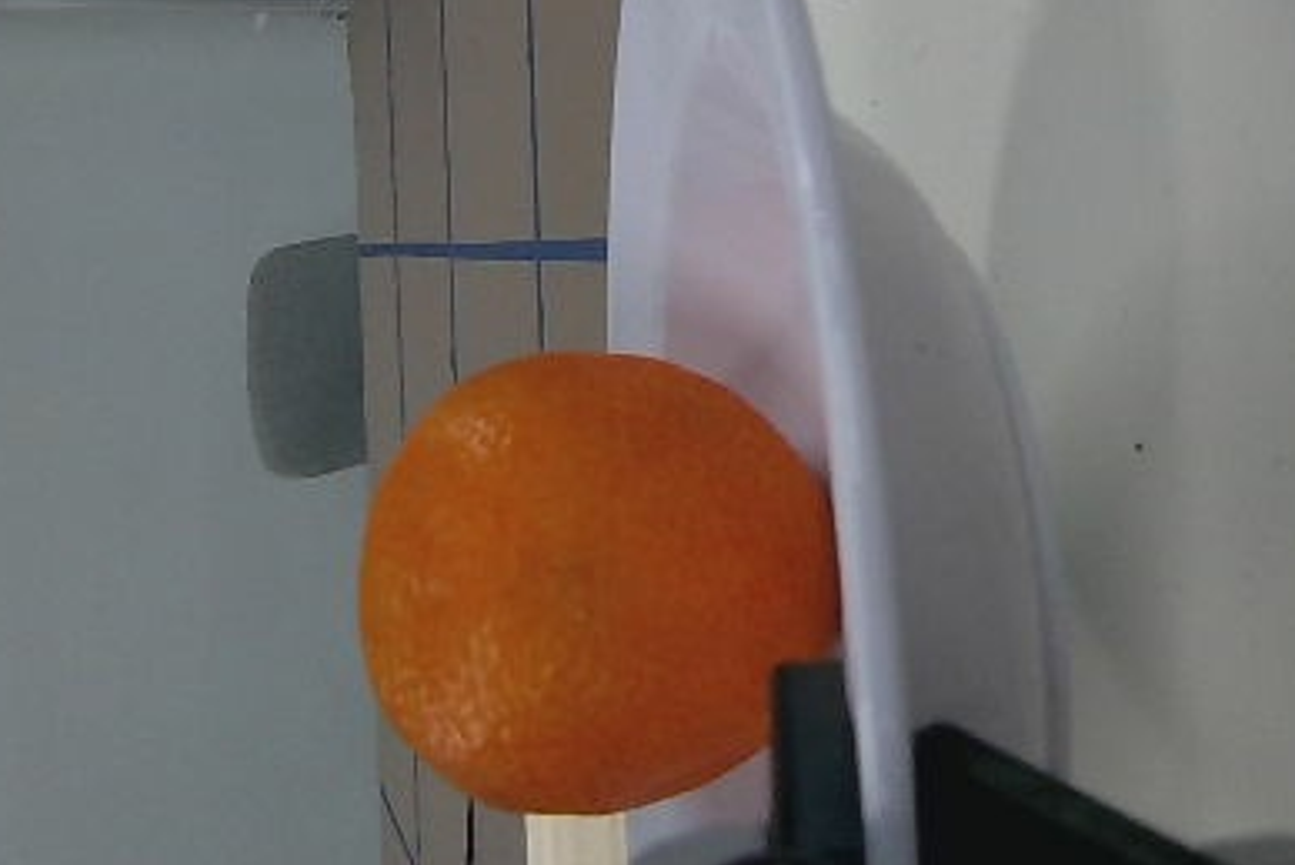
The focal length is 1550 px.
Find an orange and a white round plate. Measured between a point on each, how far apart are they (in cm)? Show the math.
Orange: at (602, 539), depth ≈ 21.4 cm
White round plate: at (765, 255), depth ≈ 28.2 cm
Offset in the image plane ≈ 4.3 cm
Depth offset = 28.2 - 21.4 = 6.8 cm
Straight-line distance = sqrt(offset in the image plane^2 + depth offset^2) = sqrt(4.3^2 + 6.8^2) = 8.0 cm
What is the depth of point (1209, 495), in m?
0.256
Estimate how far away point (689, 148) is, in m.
0.292
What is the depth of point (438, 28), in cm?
95.4
